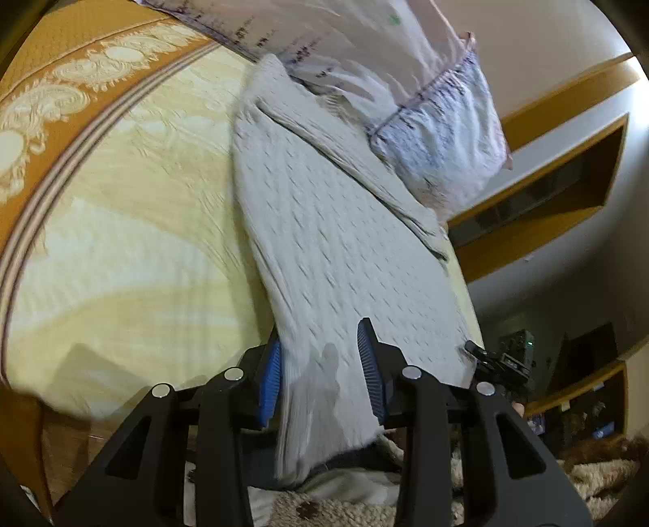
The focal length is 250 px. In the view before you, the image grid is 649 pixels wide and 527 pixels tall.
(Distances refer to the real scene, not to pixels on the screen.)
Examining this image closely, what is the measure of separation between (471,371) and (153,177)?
511mm

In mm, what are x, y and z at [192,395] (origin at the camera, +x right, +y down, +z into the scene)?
(-45, 45, 69)

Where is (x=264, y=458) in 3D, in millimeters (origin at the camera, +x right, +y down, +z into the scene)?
(-25, 83, 81)

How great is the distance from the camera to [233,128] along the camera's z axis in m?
0.168

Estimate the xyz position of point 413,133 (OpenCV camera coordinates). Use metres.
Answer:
(0.190, -0.276, 0.453)

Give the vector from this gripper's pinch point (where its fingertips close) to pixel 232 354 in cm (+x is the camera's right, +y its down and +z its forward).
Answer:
(-4.0, 0.6, -3.0)

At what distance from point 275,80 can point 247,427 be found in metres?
0.327

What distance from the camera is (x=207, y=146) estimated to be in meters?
0.142

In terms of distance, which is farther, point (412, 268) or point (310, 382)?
point (412, 268)

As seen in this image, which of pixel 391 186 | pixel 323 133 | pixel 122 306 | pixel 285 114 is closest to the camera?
pixel 122 306

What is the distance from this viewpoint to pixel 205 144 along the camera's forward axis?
14.1 cm

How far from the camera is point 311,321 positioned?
0.138m

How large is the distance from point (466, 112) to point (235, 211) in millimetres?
592

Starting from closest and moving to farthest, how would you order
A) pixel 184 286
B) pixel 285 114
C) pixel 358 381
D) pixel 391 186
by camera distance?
pixel 184 286
pixel 358 381
pixel 285 114
pixel 391 186

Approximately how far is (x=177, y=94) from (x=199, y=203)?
11.4 cm

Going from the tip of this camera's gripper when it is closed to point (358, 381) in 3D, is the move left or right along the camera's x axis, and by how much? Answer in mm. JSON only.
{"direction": "right", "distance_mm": 23}

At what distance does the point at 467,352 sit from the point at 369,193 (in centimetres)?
33.0

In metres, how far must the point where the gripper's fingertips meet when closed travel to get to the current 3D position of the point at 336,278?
0.055

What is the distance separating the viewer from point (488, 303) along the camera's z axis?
8.687ft

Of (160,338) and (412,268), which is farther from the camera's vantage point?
(412,268)

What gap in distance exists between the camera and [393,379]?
2.97 inches

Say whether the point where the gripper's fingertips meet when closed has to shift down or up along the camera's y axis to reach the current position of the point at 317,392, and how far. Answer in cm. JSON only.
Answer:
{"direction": "down", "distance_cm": 3.2}

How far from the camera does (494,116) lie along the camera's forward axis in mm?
466

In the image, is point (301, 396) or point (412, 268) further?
point (412, 268)

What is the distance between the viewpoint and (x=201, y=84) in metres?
0.165

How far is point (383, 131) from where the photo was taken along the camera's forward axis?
0.462m

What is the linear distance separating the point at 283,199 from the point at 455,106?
51.9 centimetres
